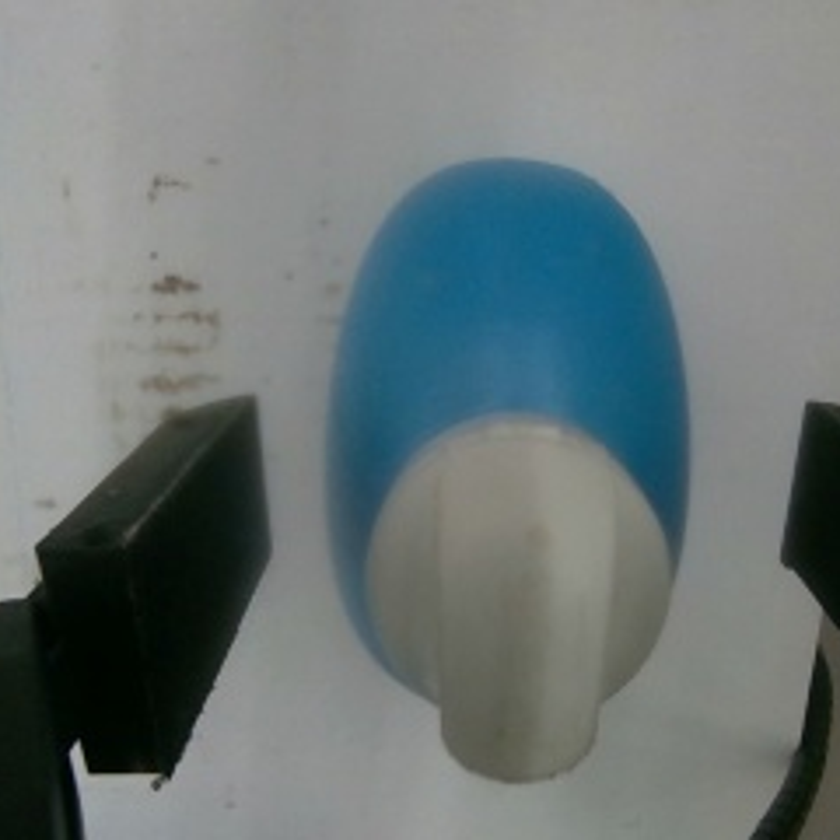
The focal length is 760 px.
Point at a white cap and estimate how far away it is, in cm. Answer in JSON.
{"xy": [519, 568], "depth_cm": 7.4}
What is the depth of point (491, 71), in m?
0.247
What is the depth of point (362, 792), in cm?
29.9
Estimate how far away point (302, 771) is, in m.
0.298
